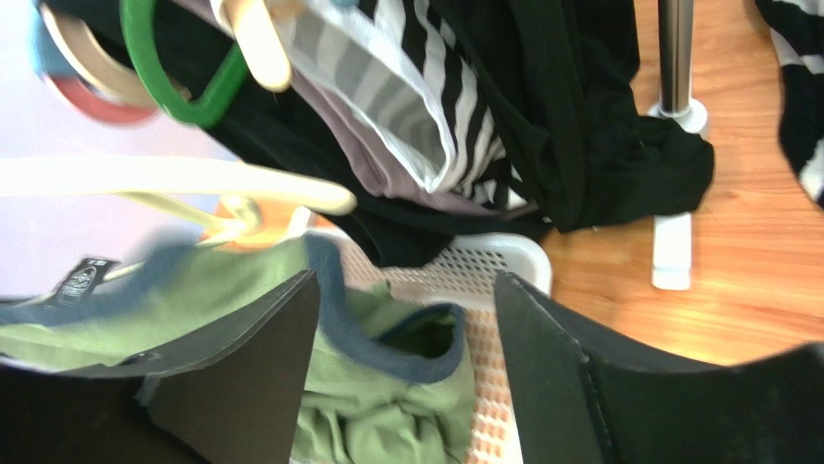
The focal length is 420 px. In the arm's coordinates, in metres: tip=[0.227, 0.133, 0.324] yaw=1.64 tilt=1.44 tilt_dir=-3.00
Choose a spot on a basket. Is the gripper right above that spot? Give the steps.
Basket: at (456, 279)
Spot straight below the gripper: (565, 401)
Gap right in the picture ≈ -0.086 m
Gap up in the picture ≈ 0.127 m
Picture right, in the arm's axes = (cos(yaw), sin(yaw)) = (cos(1.64), sin(1.64)) = (-0.069, 0.998)
Picture up, in the arm's axes = (-sin(yaw), cos(yaw)) = (-0.998, -0.069)
Move = gap right × picture right + gap up × picture up = -0.086 × (-0.069, 0.998) + 0.127 × (-0.998, -0.069) = (-0.121, -0.095) m
Target = tip + move = (0.227, 0.133) + (-0.121, -0.095) = (0.106, 0.038) m
Length of the move = √((-0.121)² + (-0.095)²) = 0.154 m
Lined up (within 0.02 m)? 0.154 ≥ 0.02, so no
